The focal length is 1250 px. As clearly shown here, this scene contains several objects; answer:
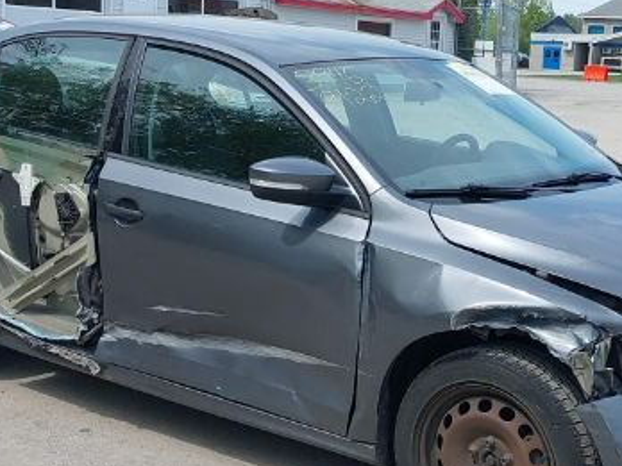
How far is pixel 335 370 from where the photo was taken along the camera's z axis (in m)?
4.20

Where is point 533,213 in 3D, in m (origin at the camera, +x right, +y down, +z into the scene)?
(0.75, -0.07, 4.19)

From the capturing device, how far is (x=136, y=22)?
17.0ft

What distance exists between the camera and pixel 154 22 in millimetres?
5173

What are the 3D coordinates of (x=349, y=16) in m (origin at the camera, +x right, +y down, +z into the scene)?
(1.18, -6.56, 38.38)

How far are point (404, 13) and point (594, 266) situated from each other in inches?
1478

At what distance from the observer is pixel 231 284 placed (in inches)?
176

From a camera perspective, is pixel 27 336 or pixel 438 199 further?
pixel 27 336

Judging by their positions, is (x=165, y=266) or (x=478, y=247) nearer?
(x=478, y=247)

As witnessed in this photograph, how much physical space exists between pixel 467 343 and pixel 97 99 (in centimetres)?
197

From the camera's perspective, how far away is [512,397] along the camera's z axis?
376cm

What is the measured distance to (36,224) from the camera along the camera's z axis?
5.19 m

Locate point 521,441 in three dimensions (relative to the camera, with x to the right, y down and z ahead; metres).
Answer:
(0.64, 0.64, 3.77)

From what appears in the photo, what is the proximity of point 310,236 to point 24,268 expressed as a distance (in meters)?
1.55

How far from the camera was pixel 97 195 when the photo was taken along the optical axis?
4.89 m

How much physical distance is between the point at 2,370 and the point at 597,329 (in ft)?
10.7

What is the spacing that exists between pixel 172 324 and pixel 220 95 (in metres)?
0.87

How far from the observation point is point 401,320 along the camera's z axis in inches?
157

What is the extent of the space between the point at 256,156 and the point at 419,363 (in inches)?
39.2

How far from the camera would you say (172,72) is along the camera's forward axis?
4.90 meters

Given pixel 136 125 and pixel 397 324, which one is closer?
pixel 397 324
